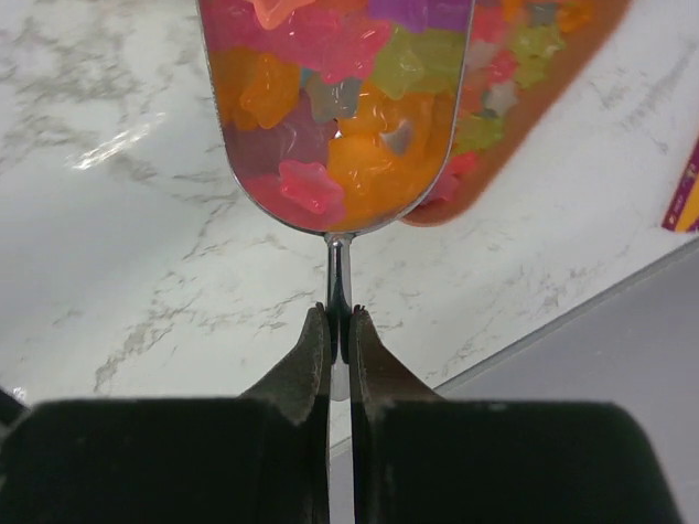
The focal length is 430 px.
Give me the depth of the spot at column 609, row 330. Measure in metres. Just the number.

0.430

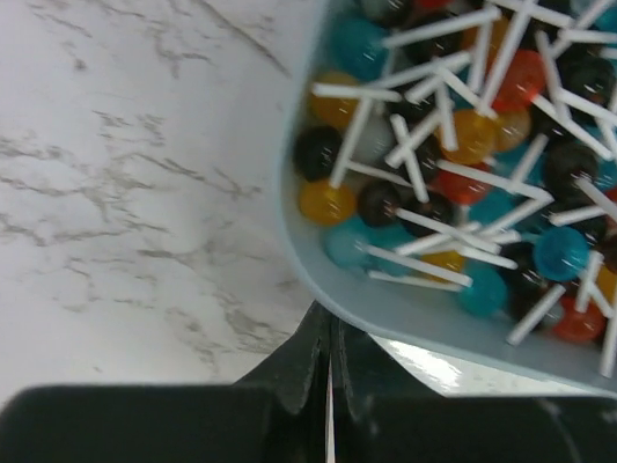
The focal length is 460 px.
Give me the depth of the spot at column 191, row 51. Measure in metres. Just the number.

0.135

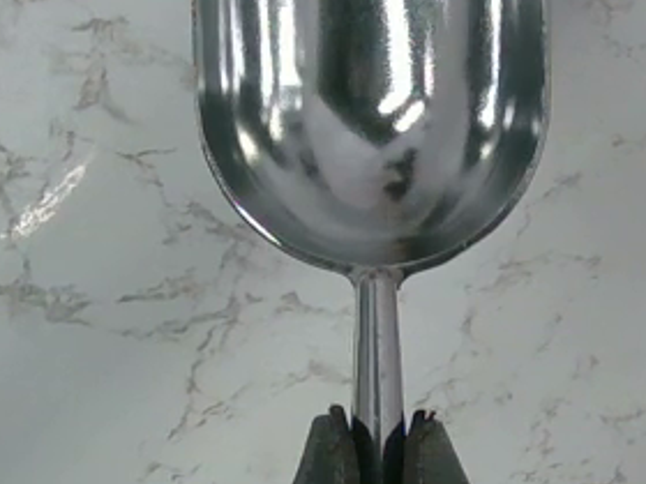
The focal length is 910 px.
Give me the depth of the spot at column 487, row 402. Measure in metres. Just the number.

0.321

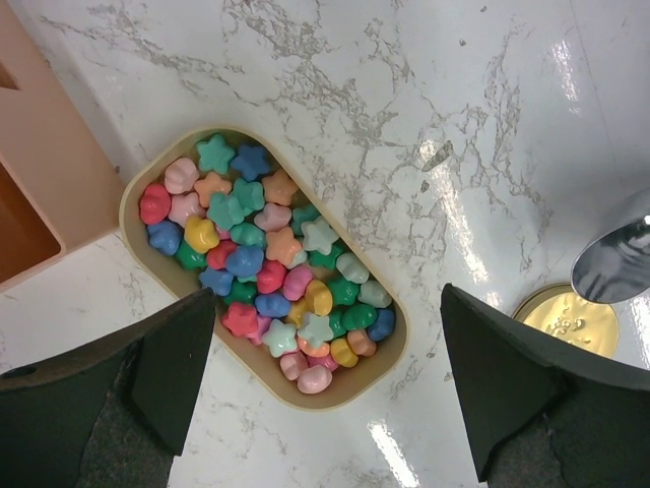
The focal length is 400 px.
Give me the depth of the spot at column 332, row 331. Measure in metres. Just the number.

0.263

